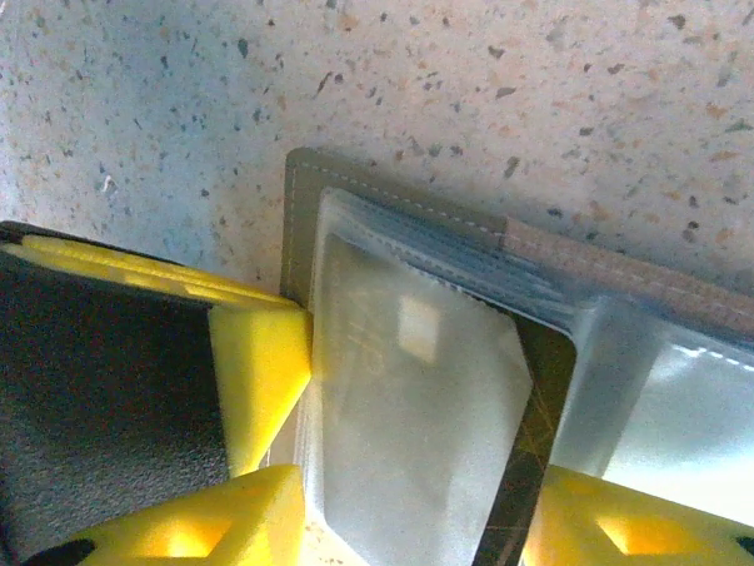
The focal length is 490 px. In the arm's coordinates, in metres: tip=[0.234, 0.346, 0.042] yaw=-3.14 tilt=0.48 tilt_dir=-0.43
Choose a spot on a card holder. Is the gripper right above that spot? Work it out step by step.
Card holder: at (298, 213)
Where the gripper would land: (437, 449)
Error right in the image ≈ -0.045 m
Error up in the image ≈ 0.048 m
Image right, in the arm's axes = (cos(yaw), sin(yaw)) = (cos(-3.14), sin(-3.14)) = (-1.000, -0.002)
Image up, in the arm's axes = (-sin(yaw), cos(yaw)) = (0.002, -1.000)
Move = error right × image right + error up × image up = -0.045 × (-1.000, -0.002) + 0.048 × (0.002, -1.000) = (0.045, -0.048) m
Target = tip + move = (0.234, 0.346) + (0.045, -0.048) = (0.279, 0.298) m
Distance to move = √(0.045² + (-0.048)²) = 0.066 m
Lined up (within 0.02 m)? 0.066 ≥ 0.02, so no
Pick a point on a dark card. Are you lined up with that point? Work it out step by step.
Dark card: at (544, 401)
Where the gripper would land: (437, 449)
Error right in the image ≈ 0.022 m
Error up in the image ≈ 0.017 m
Image right, in the arm's axes = (cos(yaw), sin(yaw)) = (cos(-3.14), sin(-3.14)) = (-1.000, -0.002)
Image up, in the arm's axes = (-sin(yaw), cos(yaw)) = (0.002, -1.000)
Move = error right × image right + error up × image up = 0.022 × (-1.000, -0.002) + 0.017 × (0.002, -1.000) = (-0.022, -0.017) m
Target = tip + move = (0.234, 0.346) + (-0.022, -0.017) = (0.212, 0.329) m
Distance to move = √((-0.022)² + (-0.017)²) = 0.028 m
Lined up (within 0.02 m)? 0.028 ≥ 0.02, so no
